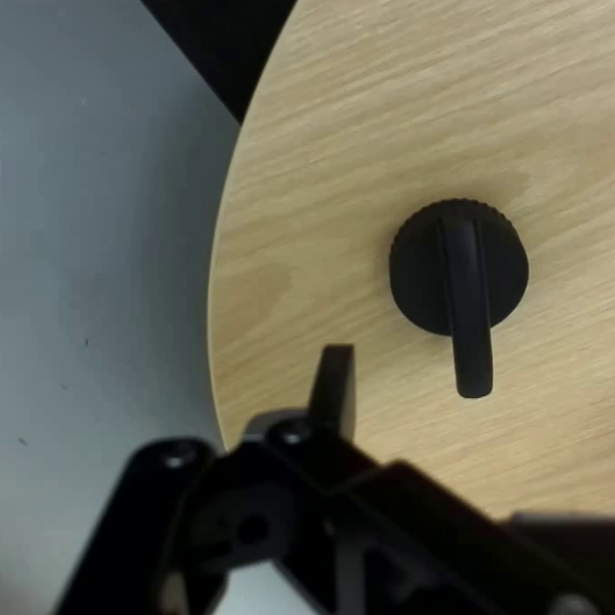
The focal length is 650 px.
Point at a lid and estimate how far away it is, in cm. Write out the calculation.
Location: (417, 271)
Edge pixels: (418, 327), (524, 251)
Size in the image = √((524 - 418)² + (327 - 251)²) = 130 px
Real size ≈ 6.5 cm
Distance = focal length · real size / size in the image = 650 · 6.5 / 130 = 32.5 cm
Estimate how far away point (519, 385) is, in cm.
37.7
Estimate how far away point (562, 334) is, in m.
0.361
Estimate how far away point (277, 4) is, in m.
0.914
